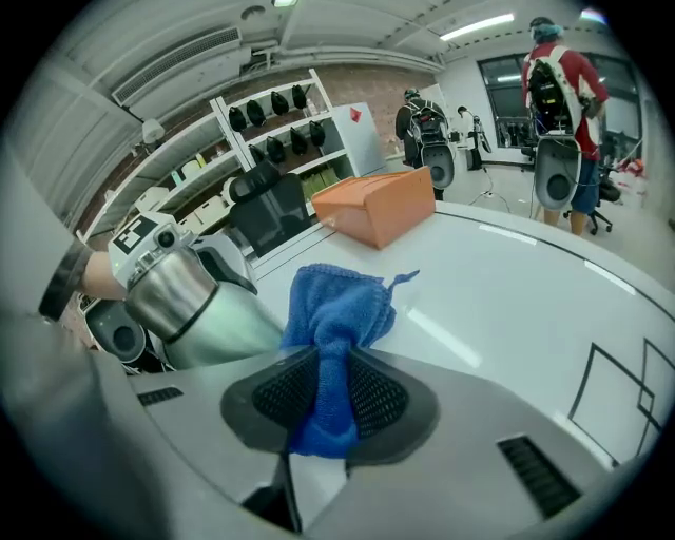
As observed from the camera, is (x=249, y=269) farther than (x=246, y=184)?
No

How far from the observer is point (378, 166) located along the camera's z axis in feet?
5.832

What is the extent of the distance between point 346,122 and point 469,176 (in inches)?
106.90

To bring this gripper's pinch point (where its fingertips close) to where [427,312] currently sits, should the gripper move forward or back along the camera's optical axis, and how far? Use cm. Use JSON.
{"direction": "forward", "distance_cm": 2.5}

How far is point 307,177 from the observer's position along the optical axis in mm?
1701

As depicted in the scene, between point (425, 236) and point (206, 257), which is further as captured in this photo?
point (425, 236)

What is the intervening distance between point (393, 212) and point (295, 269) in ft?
0.642

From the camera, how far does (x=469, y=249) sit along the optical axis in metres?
0.162

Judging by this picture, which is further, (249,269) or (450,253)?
(450,253)

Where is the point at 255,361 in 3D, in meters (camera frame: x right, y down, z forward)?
(-0.044, 0.050, 0.074)

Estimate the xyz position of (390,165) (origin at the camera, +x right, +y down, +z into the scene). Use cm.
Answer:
(78.6, -150.2, 202.1)

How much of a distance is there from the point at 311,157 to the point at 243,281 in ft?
7.608

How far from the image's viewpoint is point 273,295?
254mm

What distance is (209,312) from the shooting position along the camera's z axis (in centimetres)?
8.3

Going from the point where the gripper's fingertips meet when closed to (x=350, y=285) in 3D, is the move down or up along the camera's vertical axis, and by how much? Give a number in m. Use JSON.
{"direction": "up", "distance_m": 0.040}

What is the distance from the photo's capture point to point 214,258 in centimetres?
13.1

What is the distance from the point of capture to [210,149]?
1.333 metres

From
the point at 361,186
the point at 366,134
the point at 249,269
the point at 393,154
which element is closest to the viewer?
the point at 249,269

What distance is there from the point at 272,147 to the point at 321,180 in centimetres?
71.9

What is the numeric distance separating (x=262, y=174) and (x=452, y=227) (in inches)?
41.29

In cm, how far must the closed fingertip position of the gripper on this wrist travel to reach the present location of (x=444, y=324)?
9.9

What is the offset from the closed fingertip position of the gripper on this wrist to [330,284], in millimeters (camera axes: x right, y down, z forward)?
(2, -41, 11)

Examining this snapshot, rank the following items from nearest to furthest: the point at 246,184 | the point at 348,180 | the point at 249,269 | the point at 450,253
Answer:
the point at 249,269, the point at 450,253, the point at 348,180, the point at 246,184

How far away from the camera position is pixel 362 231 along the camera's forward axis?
0.243m

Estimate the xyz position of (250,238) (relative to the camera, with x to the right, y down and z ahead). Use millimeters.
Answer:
(-583, -198, 995)

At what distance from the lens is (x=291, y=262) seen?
0.325 metres

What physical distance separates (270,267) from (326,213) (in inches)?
6.92
